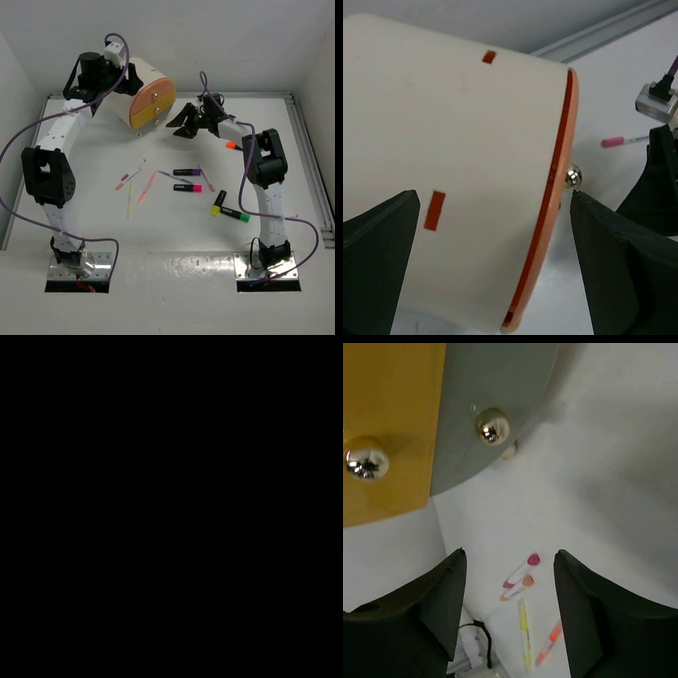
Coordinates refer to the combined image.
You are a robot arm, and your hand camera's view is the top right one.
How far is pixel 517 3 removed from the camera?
1.509 ft

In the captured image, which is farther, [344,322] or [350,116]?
[350,116]

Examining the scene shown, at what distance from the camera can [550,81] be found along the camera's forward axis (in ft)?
0.692

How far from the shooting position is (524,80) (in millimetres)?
208

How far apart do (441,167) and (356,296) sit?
98 mm

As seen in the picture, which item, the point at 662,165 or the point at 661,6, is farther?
the point at 661,6

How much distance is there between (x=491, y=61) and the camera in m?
0.215

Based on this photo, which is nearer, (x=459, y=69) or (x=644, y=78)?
(x=459, y=69)

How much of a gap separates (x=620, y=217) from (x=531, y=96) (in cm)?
11.4

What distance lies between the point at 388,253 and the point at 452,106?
103mm

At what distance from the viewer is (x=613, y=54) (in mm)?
560

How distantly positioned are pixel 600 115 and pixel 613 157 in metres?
0.072

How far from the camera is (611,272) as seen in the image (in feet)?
0.316

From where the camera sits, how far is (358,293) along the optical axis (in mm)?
92

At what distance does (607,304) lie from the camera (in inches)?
3.93

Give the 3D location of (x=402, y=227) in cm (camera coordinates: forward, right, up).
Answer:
(13.0, -4.4, -2.5)

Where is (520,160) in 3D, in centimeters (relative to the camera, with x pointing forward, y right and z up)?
(18.5, 0.6, 0.4)
